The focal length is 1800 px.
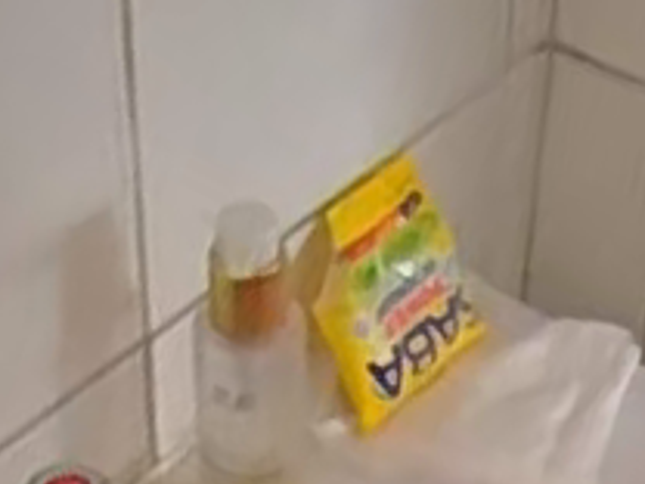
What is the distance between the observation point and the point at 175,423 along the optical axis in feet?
2.412

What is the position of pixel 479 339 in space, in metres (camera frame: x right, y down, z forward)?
(0.071, 0.045, 0.820)

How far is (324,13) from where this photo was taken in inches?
32.57

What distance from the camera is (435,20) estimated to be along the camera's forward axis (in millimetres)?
842

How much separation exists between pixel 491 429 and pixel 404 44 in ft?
0.639

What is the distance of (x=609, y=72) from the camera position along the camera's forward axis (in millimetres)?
869

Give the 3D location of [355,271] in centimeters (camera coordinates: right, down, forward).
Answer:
(1.4, 1.3, 76.7)

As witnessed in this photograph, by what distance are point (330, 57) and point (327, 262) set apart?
12.2 centimetres

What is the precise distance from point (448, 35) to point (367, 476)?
0.217 m

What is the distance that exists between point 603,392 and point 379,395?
0.346 ft

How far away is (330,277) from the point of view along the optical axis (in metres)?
0.761

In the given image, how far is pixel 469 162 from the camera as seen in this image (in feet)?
3.108

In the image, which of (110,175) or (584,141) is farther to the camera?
(584,141)

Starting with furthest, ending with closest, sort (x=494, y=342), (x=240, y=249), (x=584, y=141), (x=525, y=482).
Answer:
(x=584, y=141) > (x=494, y=342) > (x=525, y=482) > (x=240, y=249)

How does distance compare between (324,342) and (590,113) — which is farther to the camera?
(590,113)

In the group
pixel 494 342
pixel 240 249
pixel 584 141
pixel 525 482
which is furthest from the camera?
pixel 584 141

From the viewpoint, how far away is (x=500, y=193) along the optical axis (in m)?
0.961

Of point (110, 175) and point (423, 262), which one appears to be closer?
point (110, 175)

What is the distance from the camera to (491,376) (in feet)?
2.605

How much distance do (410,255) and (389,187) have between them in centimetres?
3.1

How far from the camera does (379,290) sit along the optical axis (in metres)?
0.775

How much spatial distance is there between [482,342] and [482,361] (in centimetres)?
1.4

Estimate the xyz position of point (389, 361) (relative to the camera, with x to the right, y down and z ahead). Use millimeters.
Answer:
(29, 51, 773)
